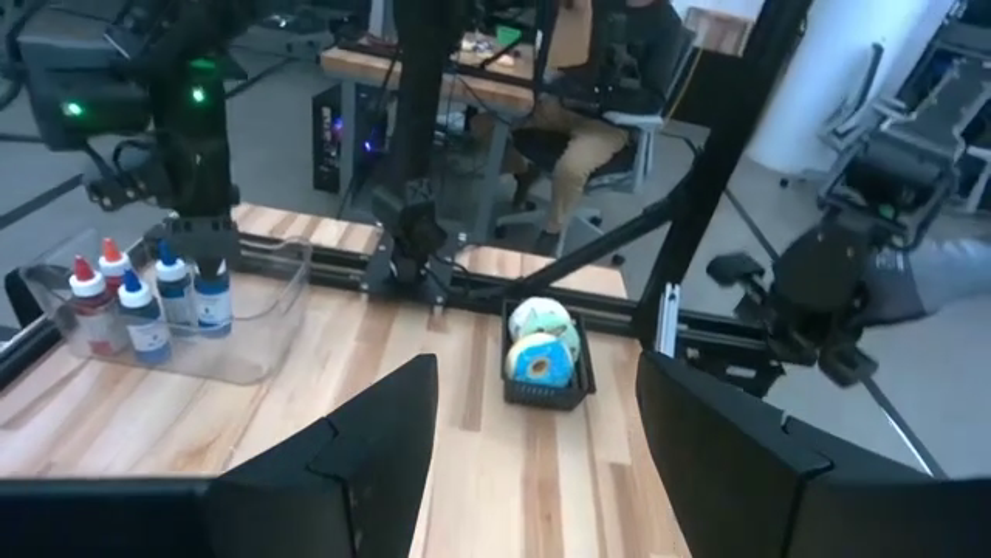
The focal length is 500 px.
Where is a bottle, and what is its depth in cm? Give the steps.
Position in the image: (140, 304)
Endpoints: (128, 270), (158, 363)
Apparent span = √((158 - 128)² + (363 - 270)²) = 98 px
Actual span ≈ 10.9 cm
Depth = focal length · actual span / apparent span = 500 · 10.9 / 98 = 55.6 cm
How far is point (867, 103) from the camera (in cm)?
390.6
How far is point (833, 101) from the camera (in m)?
4.015
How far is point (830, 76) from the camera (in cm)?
393.4
